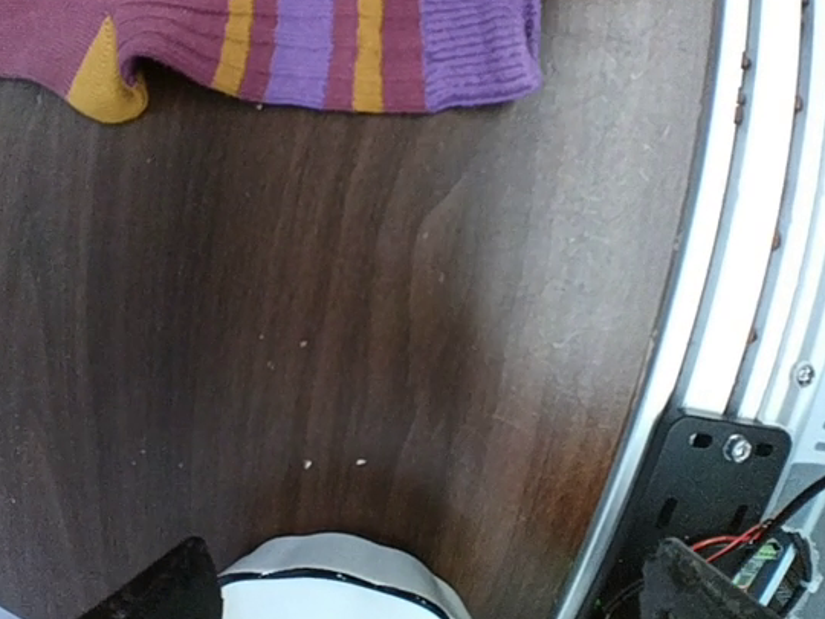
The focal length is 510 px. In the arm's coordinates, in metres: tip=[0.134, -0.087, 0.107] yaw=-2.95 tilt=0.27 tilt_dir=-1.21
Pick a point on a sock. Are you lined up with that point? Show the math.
Sock: at (414, 20)
Going straight down, the gripper lands at: (443, 406)
Offset right in the image ≈ -0.011 m
Offset up in the image ≈ 0.143 m
Image right, in the arm's axes = (cos(yaw), sin(yaw)) = (cos(-2.95), sin(-2.95)) = (-0.982, -0.190)
Image up, in the arm's axes = (-sin(yaw), cos(yaw)) = (0.190, -0.982)
Move = offset right × image right + offset up × image up = -0.011 × (-0.982, -0.190) + 0.143 × (0.190, -0.982) = (0.038, -0.138) m
Goal = tip + move = (0.134, -0.087) + (0.038, -0.138) = (0.172, -0.225) m
Distance to move = √(0.038² + (-0.138)²) = 0.143 m
Lined up (within 0.02 m)? 0.143 ≥ 0.02, so no
